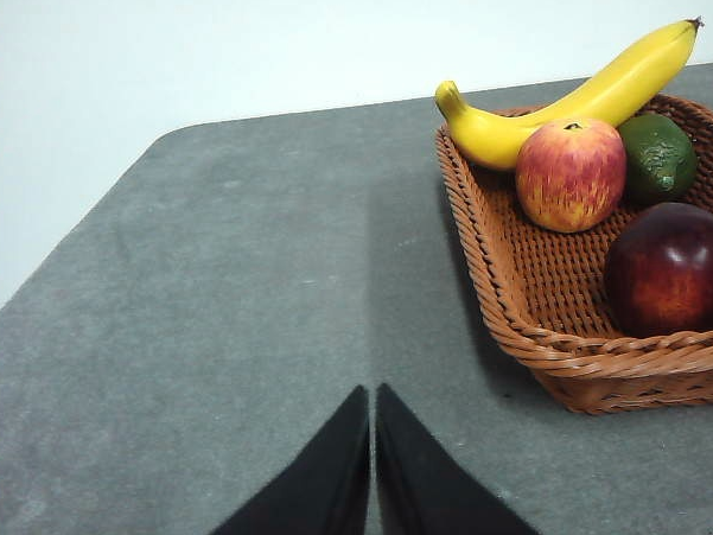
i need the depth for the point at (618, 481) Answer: around 8.8 in
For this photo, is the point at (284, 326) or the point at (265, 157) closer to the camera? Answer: the point at (284, 326)
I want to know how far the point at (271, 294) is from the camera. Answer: around 14.5 in
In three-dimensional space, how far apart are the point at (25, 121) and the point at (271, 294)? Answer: around 21.5 in
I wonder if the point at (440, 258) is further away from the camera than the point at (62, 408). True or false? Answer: true
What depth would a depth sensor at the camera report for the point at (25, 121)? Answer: around 28.1 in
